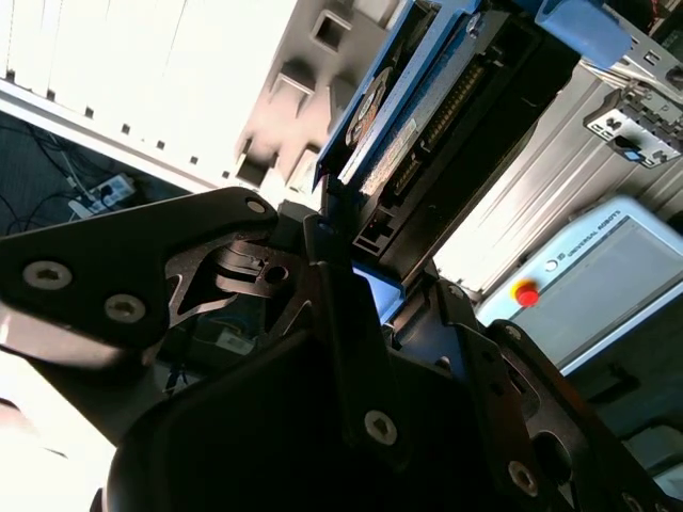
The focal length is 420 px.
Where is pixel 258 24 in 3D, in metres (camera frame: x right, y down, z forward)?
(-0.081, -0.228, 0.417)

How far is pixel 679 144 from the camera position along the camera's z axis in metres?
0.370

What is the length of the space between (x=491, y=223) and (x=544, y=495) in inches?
20.62

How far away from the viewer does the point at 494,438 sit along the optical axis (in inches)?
3.06

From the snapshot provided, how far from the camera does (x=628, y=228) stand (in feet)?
1.757

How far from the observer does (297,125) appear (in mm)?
471

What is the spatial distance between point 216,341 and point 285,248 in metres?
1.785

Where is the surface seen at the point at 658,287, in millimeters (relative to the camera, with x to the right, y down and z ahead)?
(455, 48, 596)

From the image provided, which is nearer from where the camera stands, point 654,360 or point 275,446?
point 275,446

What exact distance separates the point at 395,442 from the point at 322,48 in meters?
0.395

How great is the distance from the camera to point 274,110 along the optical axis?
1.512ft

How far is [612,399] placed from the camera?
2083mm

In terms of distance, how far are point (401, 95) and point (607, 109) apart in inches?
11.92

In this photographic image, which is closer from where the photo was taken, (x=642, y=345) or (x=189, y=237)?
(x=189, y=237)

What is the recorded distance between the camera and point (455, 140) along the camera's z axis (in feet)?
0.381

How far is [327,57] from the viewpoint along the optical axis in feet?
1.414

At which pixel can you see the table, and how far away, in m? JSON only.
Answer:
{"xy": [128, 64], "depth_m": 0.434}

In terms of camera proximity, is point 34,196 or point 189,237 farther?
point 34,196
